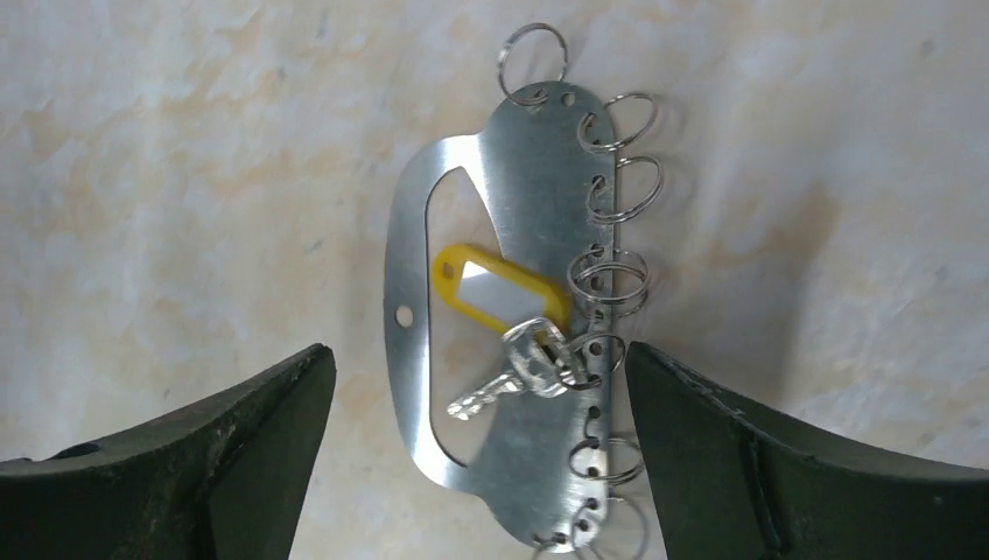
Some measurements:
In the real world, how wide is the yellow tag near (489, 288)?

2.3 centimeters, roughly.

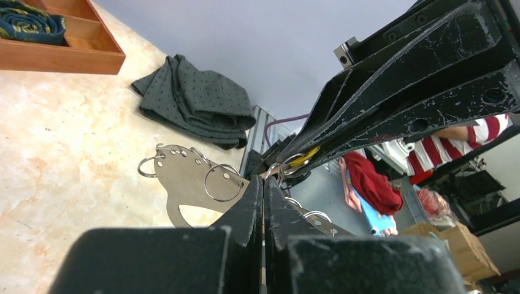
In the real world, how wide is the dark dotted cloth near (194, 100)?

25.3 centimeters, roughly.

